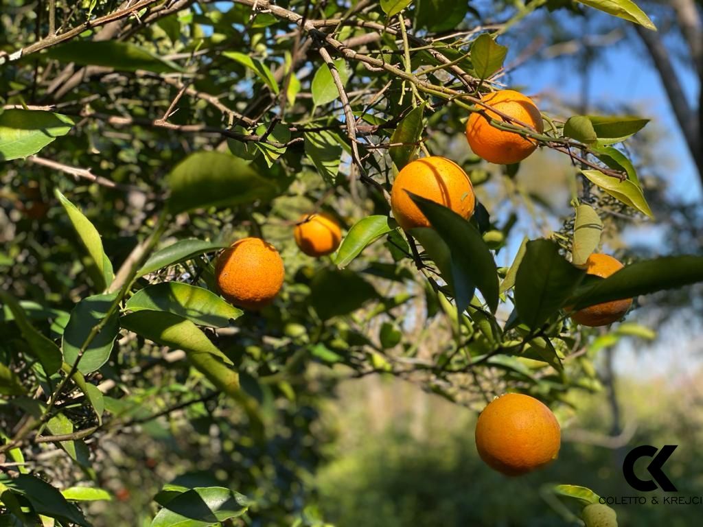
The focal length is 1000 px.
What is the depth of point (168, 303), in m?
0.77
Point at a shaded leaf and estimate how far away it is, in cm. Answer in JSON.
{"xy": [185, 302], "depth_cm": 77.6}
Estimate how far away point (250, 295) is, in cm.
81.6
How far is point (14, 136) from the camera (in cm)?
81.2
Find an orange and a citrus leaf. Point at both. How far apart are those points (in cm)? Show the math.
Orange: at (517, 434), depth ~ 75.8 cm
Citrus leaf: at (464, 253), depth ~ 70.8 cm
Gap in the image plane ~ 14.4 cm
Depth gap = 75.8 - 70.8 = 5.0 cm
Straight-line distance = sqrt(gap in the image plane**2 + depth gap**2) = sqrt(14.4**2 + 5.0**2) = 15.2 cm
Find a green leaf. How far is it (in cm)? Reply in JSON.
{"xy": [112, 55], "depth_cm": 66.3}
